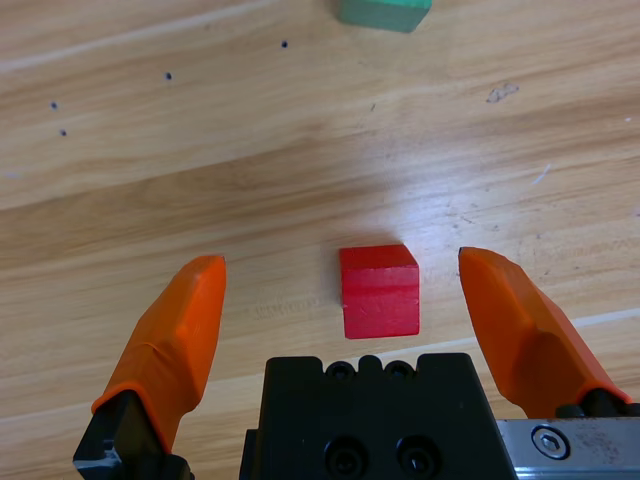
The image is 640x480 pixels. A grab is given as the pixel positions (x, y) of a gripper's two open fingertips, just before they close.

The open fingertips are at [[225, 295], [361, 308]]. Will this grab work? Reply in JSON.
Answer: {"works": false, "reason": "finger_hits_object"}

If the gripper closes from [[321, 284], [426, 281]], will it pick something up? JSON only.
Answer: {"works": true}

